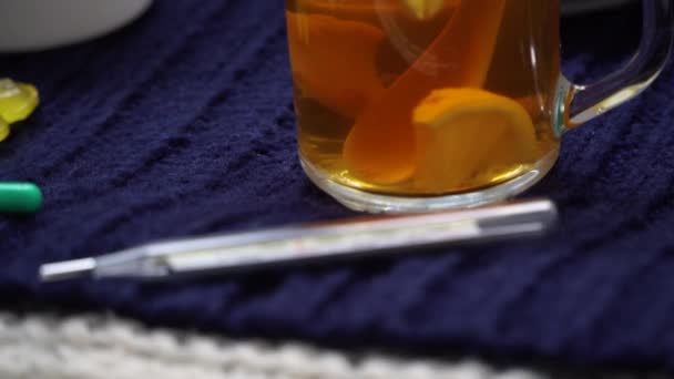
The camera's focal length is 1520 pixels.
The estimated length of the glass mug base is 60 mm.
